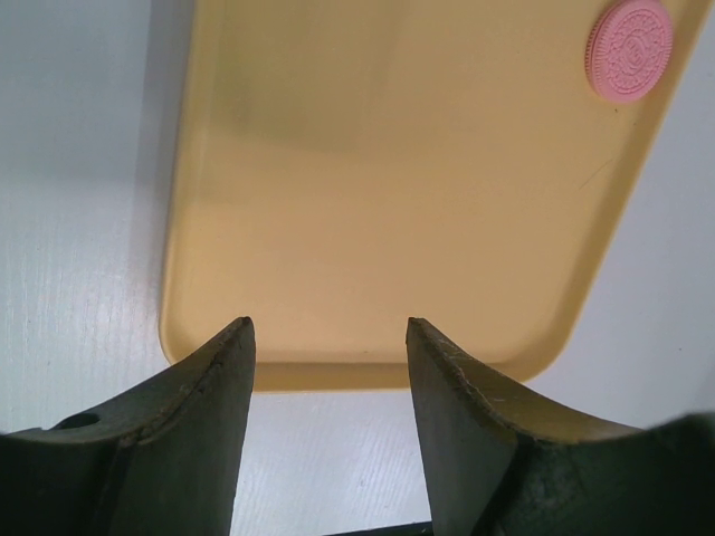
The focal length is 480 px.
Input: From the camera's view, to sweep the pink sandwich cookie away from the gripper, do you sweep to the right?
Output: Yes.
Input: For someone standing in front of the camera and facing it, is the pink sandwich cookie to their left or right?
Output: Left.
